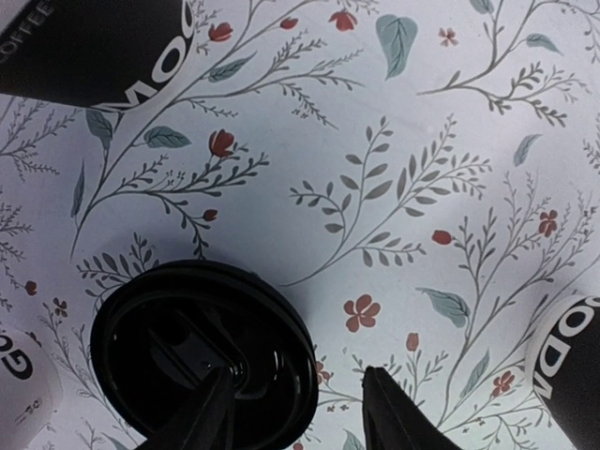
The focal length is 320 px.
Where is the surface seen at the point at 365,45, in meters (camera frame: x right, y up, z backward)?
(0.030, 0.076, -0.123)

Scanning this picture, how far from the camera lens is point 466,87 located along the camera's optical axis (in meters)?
0.12

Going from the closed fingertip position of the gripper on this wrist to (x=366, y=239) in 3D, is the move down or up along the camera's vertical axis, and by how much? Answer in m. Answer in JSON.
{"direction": "up", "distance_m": 0.044}

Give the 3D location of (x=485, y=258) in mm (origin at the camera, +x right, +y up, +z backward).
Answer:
(86, -17, -128)

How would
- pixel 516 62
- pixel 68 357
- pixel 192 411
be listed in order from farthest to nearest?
pixel 68 357 > pixel 516 62 > pixel 192 411

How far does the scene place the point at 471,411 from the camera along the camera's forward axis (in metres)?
0.13

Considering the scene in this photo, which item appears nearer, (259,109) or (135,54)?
(135,54)

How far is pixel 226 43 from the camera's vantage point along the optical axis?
12.6 centimetres

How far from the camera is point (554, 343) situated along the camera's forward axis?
108 millimetres

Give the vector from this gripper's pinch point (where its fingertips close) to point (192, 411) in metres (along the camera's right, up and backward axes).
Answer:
(-0.026, 0.006, 0.028)

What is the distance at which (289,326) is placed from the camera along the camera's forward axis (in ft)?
0.33

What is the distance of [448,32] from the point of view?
12.1 cm

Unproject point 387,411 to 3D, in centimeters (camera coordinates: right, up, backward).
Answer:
(2.2, -4.7, -6.7)

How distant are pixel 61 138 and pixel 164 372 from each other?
129 mm

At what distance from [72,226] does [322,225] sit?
0.411 ft

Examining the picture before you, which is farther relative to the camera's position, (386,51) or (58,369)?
(58,369)

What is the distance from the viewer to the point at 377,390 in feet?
0.25

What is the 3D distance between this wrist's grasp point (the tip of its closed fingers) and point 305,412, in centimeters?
2.5

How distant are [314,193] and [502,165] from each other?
3.49 inches

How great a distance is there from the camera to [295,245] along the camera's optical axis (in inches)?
5.17

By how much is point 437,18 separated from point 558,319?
0.516 ft

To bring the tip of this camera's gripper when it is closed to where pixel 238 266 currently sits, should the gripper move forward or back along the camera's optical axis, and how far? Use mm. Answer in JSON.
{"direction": "forward", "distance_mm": 39}

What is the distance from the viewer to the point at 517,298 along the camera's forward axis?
0.13m

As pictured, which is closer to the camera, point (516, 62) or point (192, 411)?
point (192, 411)

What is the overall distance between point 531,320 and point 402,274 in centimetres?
8.1

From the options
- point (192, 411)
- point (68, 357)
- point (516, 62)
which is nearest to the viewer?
point (192, 411)

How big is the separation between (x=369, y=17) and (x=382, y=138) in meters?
0.06
